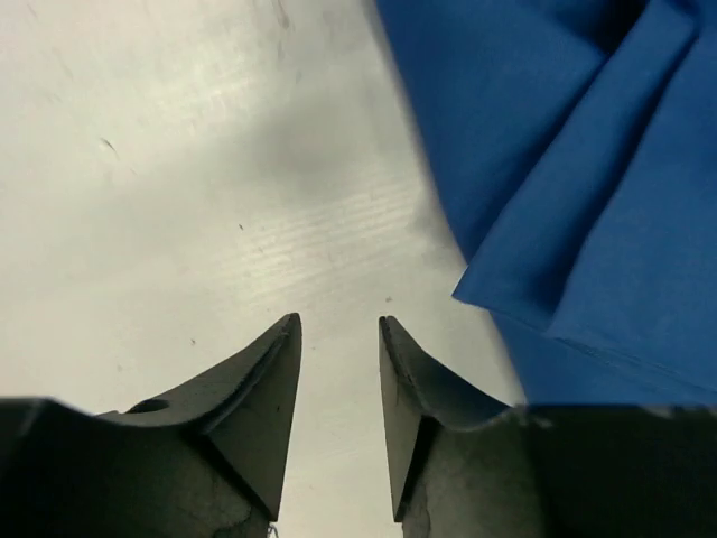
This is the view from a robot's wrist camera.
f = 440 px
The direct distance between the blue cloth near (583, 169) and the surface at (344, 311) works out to 14 cm.
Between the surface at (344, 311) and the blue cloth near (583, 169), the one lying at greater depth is the surface at (344, 311).
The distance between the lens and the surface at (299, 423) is 28 cm.
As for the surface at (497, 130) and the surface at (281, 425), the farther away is the surface at (497, 130).
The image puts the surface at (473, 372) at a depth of 28 cm.
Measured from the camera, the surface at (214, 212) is 22 cm away.
